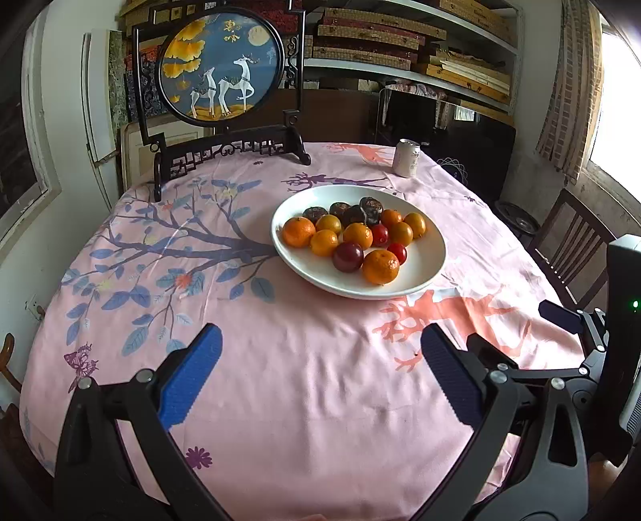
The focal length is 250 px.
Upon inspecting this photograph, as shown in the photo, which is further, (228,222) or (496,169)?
(496,169)

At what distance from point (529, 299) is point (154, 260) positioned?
59.5 cm

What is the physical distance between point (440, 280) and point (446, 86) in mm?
1363

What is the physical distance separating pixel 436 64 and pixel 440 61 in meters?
0.036

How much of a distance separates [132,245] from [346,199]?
15.43 inches

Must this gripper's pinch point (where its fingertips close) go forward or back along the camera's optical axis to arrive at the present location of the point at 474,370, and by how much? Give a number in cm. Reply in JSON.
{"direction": "back", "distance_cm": 6.1}

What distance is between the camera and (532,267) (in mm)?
332

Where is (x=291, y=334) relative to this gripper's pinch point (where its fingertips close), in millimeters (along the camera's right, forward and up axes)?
(-30, 119, -49)

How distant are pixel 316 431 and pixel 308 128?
127.1cm

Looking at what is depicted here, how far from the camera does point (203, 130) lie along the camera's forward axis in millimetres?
1074

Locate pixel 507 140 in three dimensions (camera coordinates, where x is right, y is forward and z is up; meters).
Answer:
(1.183, 1.094, 0.717)

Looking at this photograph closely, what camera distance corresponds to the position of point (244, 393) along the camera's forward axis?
19.5 centimetres

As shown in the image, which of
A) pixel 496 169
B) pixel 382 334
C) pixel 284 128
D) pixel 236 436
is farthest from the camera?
pixel 496 169

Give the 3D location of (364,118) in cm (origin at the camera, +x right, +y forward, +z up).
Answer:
(22.8, 112.9, 70.9)

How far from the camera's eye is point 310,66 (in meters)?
1.004

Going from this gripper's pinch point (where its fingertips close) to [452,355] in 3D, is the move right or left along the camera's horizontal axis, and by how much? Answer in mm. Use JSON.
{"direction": "right", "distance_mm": 53}

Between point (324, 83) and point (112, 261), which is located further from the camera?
point (324, 83)

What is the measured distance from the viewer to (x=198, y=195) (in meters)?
0.452

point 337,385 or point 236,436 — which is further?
point 337,385

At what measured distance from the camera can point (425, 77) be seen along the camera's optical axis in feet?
3.367

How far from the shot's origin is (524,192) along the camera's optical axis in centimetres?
116.3

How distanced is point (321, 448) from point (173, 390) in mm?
159

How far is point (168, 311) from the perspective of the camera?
0.249 meters

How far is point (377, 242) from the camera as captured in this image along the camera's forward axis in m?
0.343

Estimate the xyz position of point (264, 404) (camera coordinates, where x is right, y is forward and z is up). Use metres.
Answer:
(-0.051, 0.189, -0.136)

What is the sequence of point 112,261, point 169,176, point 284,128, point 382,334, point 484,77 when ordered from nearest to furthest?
1. point 382,334
2. point 112,261
3. point 169,176
4. point 284,128
5. point 484,77

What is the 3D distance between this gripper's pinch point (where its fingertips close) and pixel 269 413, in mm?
128
